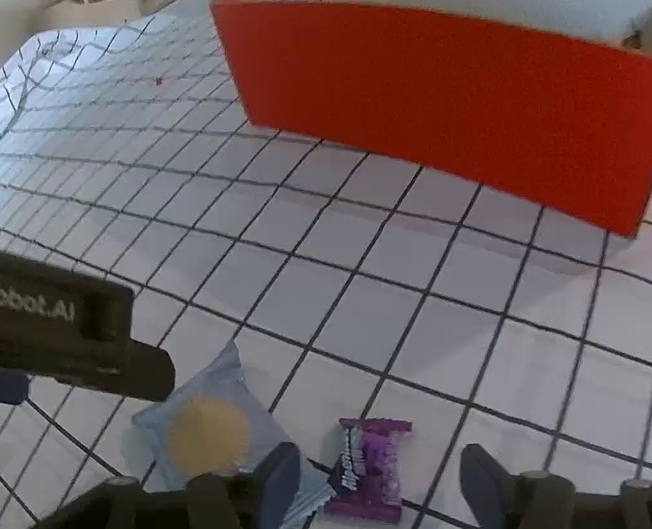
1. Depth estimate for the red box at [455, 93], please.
22.0 centimeters
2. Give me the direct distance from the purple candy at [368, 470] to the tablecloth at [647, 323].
14.4 centimeters
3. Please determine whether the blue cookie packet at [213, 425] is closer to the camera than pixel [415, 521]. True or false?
false
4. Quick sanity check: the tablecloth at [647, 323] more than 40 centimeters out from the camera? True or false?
false
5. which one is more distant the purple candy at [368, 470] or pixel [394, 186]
pixel [394, 186]
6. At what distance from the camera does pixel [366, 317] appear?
21.6 centimeters
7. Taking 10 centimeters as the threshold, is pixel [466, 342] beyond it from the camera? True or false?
true
